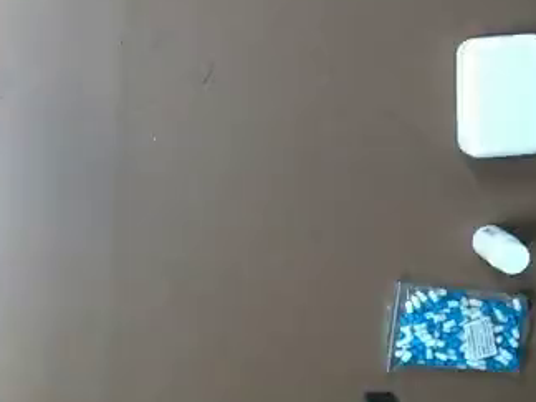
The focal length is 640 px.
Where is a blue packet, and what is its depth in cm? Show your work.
Position in the image: (440, 326)
Opposite edges: (389, 325), (524, 335)
Apparent span = √((524 − 389)² + (335 − 325)²) = 135 px
Physical span ≈ 13.6 cm
Depth = focal length × physical span / apparent span = 640 × 13.6 / 135 = 64.5 cm
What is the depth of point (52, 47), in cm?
59.6
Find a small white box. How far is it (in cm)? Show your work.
Position in the image: (507, 90)
Opposite edges: (506, 35), (506, 156)
Apparent span = 156 − 35 = 121 px
Physical span ≈ 10.7 cm
Depth = focal length × physical span / apparent span = 640 × 10.7 / 121 = 56.6 cm
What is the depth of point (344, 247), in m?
0.630
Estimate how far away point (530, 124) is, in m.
0.570
